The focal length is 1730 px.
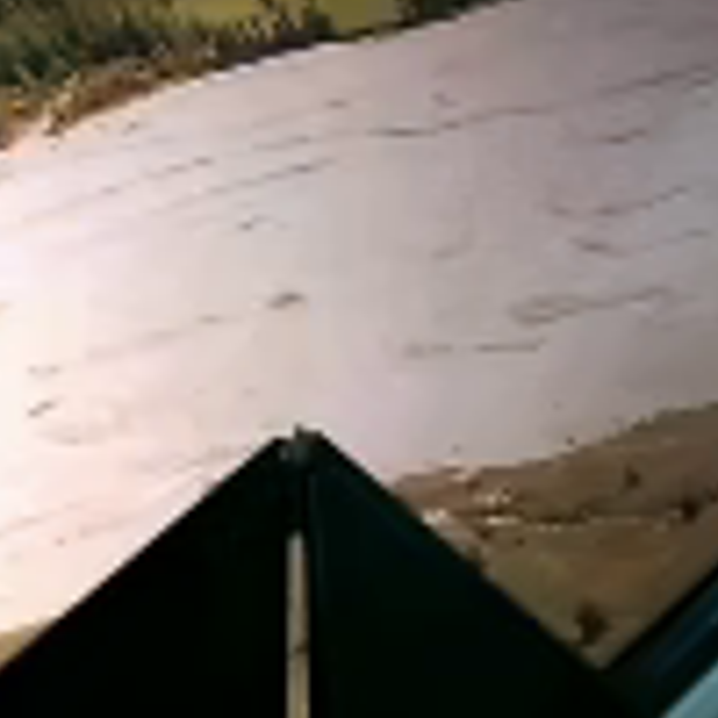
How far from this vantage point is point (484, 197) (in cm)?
71.2

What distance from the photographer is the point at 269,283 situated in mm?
646

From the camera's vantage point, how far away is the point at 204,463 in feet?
2.008

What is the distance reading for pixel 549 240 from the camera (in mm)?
725

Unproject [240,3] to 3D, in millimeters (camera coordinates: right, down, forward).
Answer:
(-46, -140, 672)

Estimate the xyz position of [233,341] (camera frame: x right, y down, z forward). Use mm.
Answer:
(-46, -7, 631)

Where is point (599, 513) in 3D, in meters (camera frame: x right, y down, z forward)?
(0.095, 0.061, 0.698)

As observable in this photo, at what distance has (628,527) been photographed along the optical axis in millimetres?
707

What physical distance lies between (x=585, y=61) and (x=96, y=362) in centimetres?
28.4

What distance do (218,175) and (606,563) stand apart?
0.712 ft

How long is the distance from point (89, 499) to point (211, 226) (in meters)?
0.117

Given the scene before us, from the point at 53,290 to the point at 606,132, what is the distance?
278 millimetres

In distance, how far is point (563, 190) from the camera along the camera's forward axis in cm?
73.6

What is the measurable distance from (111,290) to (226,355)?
49mm

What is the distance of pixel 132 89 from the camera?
63.6 cm

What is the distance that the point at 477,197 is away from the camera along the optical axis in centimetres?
71.1

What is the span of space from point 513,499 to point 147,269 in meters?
0.171

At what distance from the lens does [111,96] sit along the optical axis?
2.069ft
